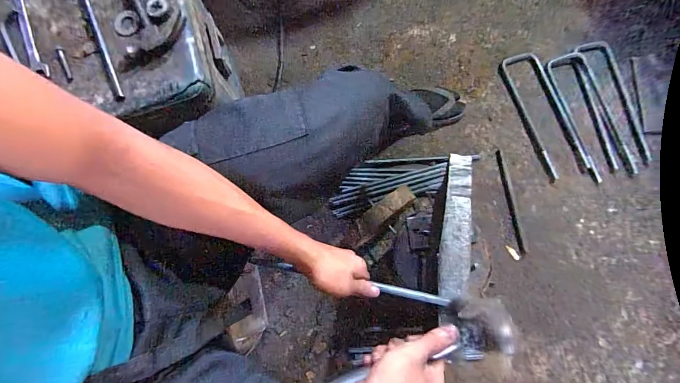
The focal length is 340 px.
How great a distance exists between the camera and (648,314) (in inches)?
32.45

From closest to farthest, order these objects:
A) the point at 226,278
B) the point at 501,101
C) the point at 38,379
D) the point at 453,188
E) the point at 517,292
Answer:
the point at 38,379 → the point at 226,278 → the point at 453,188 → the point at 517,292 → the point at 501,101

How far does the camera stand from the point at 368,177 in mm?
883

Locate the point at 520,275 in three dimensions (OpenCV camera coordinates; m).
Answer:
(0.451, 0.208, 0.839)

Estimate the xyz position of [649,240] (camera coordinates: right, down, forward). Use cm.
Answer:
(79.4, 12.6, 86.3)

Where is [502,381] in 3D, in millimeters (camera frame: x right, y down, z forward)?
(388, 453, 800)

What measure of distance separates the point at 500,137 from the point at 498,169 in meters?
0.09

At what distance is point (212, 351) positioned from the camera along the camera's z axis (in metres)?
0.42

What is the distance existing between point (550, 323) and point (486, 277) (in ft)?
1.10

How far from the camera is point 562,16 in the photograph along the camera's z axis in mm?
964

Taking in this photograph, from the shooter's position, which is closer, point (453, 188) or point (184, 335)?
point (184, 335)

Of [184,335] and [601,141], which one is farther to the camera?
[601,141]

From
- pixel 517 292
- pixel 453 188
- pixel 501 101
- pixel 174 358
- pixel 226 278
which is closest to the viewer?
pixel 174 358

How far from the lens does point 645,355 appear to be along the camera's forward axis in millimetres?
807

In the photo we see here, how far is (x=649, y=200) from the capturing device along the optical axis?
871 millimetres

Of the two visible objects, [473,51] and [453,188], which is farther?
[473,51]

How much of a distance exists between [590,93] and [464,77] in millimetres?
345

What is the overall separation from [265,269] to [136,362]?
1.707 feet

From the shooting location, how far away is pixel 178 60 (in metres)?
0.55

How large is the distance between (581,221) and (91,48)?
1.13m

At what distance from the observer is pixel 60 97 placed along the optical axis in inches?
10.10

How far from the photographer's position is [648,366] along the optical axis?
2.636ft

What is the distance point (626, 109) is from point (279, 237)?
103.5 cm
